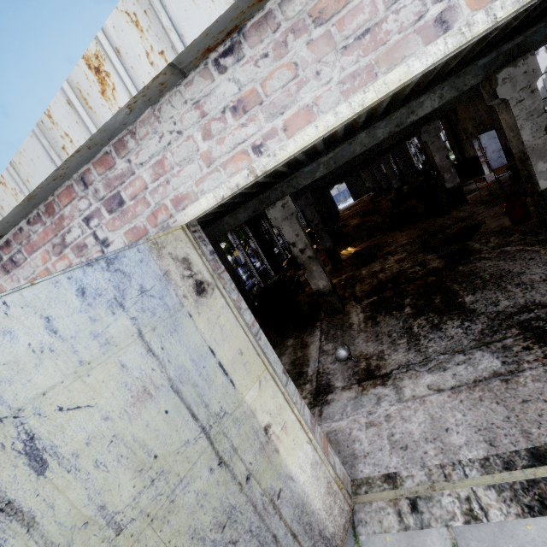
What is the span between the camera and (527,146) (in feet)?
20.6

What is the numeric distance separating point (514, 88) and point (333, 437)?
8181 mm

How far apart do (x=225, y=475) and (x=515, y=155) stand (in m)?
9.05

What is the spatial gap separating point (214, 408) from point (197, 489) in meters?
0.56

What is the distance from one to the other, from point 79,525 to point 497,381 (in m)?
4.83

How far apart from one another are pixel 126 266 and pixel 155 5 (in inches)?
77.0

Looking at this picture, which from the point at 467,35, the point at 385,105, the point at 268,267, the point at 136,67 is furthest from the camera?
the point at 268,267

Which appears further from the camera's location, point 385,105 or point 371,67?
point 385,105

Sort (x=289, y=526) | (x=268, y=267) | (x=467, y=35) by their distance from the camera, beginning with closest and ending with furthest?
(x=467, y=35)
(x=289, y=526)
(x=268, y=267)

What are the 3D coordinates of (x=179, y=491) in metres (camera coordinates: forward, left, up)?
(1.99, 0.69, -1.59)

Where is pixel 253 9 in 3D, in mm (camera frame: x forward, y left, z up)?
(2066, 152, 1992)

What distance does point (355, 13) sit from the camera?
6.50 feet

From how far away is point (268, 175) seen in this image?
716 cm

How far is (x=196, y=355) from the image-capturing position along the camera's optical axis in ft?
7.86

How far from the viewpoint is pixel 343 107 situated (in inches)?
84.9

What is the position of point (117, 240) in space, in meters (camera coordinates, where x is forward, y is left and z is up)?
(3.00, 1.71, 0.36)

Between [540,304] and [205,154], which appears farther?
[540,304]

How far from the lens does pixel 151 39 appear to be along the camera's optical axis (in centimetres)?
210

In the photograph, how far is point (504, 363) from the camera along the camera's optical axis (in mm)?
4047

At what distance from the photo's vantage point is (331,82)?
2137 mm

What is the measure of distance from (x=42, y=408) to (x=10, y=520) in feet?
1.68

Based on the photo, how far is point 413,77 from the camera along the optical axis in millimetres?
2031

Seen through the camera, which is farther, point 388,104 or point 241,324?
point 388,104
